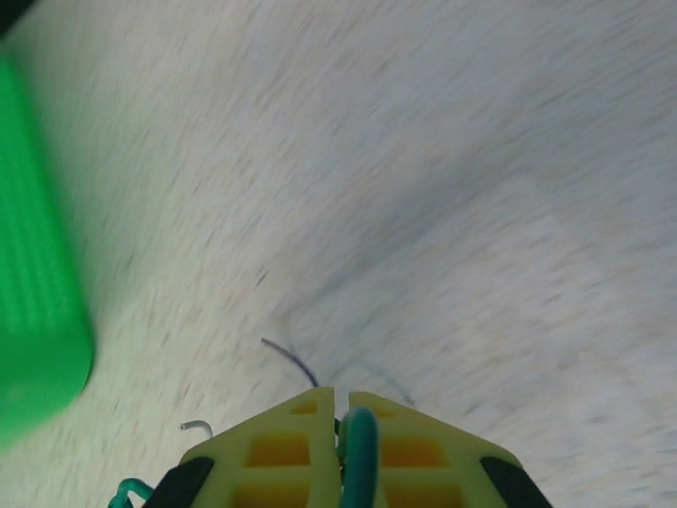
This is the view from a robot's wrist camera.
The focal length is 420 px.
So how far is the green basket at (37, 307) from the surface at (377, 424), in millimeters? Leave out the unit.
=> 238
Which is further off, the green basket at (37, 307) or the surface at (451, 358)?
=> green basket at (37, 307)
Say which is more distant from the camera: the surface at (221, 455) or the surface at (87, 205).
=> surface at (87, 205)
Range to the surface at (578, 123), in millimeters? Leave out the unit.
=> 183
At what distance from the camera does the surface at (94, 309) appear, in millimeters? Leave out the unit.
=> 271
